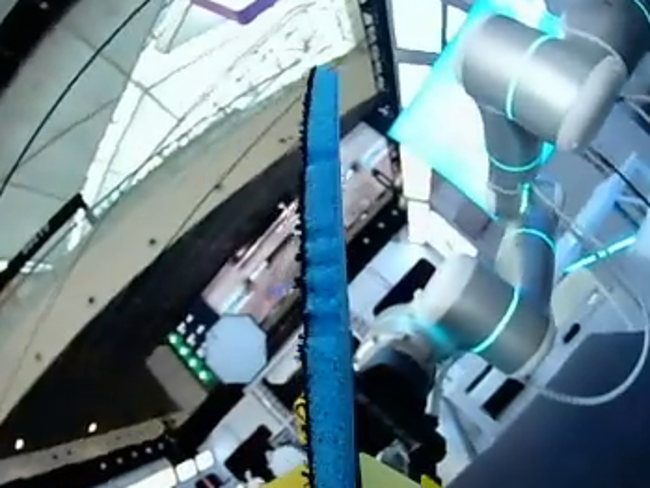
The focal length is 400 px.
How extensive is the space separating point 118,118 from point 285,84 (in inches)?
100.51

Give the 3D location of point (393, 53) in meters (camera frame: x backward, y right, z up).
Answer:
(-4.125, 0.753, 2.228)

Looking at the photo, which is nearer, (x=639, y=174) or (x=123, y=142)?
(x=639, y=174)

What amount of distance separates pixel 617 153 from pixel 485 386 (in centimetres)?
216.5

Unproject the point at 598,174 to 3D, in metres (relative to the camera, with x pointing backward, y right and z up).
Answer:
(-3.170, 2.656, 0.800)

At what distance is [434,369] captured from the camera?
0.402 metres

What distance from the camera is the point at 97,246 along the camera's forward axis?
17.656ft

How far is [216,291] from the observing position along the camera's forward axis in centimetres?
718.4

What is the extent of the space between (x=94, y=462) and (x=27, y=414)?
175.4cm

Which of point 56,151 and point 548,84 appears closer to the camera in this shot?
point 548,84

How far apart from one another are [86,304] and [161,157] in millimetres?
2610

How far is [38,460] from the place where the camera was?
5219mm

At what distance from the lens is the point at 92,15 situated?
3109mm

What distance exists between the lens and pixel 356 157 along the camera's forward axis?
721.2 cm

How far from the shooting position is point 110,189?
5192 millimetres

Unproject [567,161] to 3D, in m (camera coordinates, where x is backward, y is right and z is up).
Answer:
(-3.457, 2.452, 0.947)

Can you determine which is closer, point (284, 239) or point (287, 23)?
point (287, 23)

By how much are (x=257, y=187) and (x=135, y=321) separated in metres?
3.203

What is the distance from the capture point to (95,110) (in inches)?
170.05

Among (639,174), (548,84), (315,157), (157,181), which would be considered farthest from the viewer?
(157,181)

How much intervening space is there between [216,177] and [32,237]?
3.072 meters

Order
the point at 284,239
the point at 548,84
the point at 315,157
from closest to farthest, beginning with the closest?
the point at 315,157 → the point at 548,84 → the point at 284,239

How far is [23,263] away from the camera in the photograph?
4628mm
